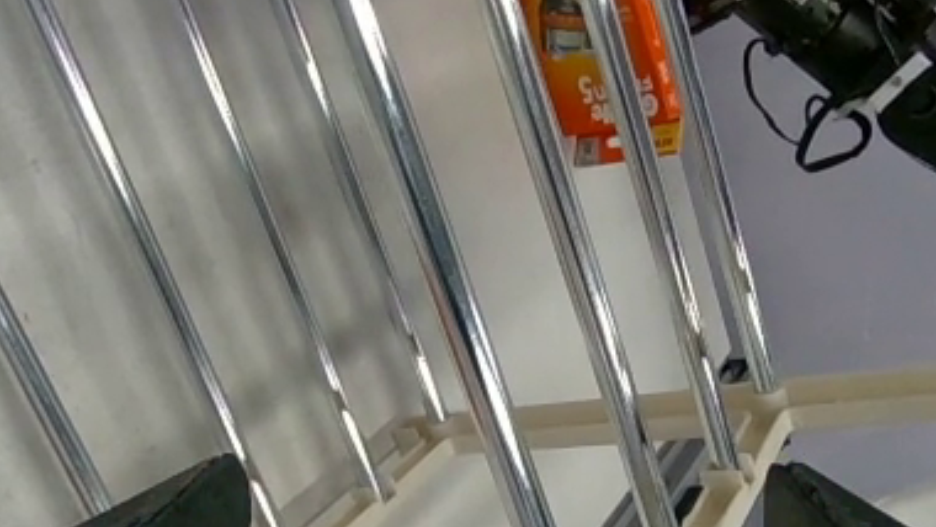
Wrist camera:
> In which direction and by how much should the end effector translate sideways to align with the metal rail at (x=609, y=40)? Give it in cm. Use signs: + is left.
-2.2
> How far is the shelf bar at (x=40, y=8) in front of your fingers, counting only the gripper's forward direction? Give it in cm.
20.5
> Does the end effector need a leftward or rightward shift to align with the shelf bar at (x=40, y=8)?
left
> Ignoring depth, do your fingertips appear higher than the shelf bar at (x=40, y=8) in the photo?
no
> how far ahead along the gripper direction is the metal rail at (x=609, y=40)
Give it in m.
0.175
